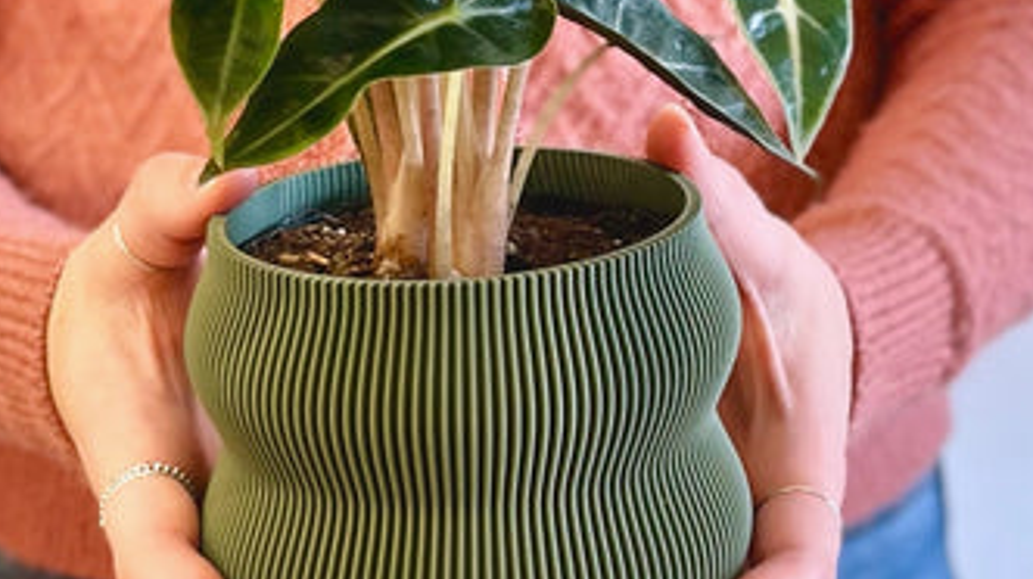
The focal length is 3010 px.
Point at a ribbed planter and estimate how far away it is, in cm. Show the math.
Pixel: (474, 465)
Endpoints: (206, 515), (710, 415)
Apparent span = sqrt((710 - 206)^2 + (515 - 415)^2) = 514 px
Physical span ≈ 12.7 cm
Depth = focal length * physical span / apparent span = 3010 * 12.7 / 514 = 74.4 cm
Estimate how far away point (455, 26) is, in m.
0.724
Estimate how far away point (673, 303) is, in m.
0.745
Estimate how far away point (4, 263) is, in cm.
95.3
